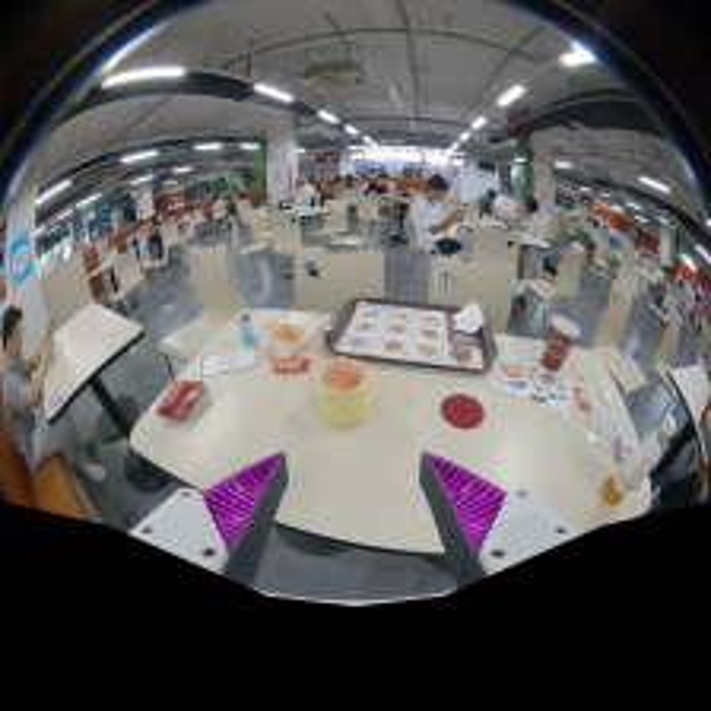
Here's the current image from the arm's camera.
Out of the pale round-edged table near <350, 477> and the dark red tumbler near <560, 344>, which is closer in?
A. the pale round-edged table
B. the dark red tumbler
A
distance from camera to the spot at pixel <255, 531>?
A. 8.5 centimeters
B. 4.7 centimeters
A
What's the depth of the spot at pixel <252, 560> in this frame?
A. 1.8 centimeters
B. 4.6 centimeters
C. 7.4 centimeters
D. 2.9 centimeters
C
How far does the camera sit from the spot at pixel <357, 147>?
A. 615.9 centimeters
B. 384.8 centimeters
A
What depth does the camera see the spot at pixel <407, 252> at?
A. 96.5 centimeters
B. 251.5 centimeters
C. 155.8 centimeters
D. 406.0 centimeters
D
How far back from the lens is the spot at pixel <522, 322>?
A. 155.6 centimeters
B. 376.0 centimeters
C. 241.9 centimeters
C
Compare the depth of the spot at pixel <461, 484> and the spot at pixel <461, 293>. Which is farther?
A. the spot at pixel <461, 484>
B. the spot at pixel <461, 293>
B
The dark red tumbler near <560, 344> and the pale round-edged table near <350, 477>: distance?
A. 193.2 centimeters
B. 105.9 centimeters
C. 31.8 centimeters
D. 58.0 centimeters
D
